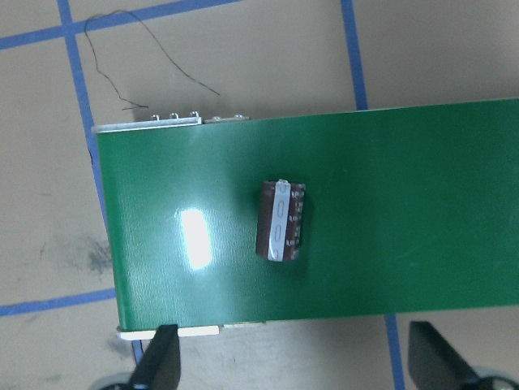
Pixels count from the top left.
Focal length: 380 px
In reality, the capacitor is 29 millimeters wide.
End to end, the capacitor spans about 56 millimeters.
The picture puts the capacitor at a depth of 256 millimeters.
